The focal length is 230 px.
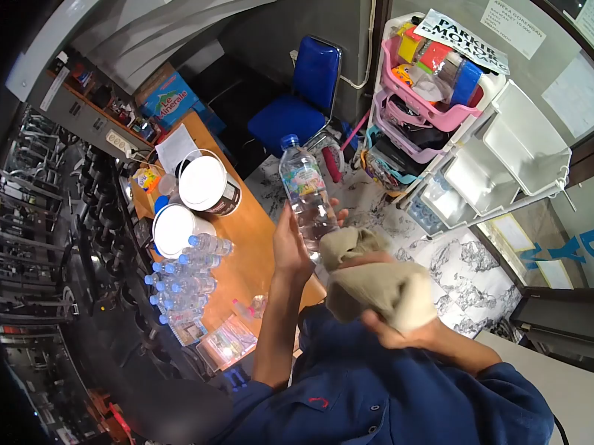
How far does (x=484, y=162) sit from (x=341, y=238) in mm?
1390

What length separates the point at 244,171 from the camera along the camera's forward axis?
6.027 ft

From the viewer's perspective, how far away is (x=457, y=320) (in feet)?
4.461

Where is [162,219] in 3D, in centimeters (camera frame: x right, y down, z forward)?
(-52.9, -1.1, 78.4)

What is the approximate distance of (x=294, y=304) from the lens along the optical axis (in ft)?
1.306

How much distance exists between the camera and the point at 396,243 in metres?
1.556

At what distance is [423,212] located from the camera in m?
1.358

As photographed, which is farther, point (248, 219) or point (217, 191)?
point (248, 219)

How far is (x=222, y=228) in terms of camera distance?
3.091 feet

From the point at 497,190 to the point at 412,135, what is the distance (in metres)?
0.513

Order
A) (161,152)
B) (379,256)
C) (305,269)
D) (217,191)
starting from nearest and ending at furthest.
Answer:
(379,256) → (305,269) → (217,191) → (161,152)

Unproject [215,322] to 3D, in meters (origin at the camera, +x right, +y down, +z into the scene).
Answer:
(-0.359, 0.418, 0.865)

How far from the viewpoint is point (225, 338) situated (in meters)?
0.841

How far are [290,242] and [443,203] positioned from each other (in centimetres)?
119.0

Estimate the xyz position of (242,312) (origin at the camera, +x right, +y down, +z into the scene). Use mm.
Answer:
(-177, 281, 675)

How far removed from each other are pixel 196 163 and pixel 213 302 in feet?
1.863

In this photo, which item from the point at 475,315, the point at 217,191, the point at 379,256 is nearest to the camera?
the point at 379,256

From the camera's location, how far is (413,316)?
0.653 ft

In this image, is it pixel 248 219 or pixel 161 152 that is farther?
pixel 161 152

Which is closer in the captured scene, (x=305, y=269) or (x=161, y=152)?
(x=305, y=269)

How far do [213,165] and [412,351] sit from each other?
0.777 meters

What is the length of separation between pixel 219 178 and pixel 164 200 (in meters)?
0.363

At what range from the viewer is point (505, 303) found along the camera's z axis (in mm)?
1311
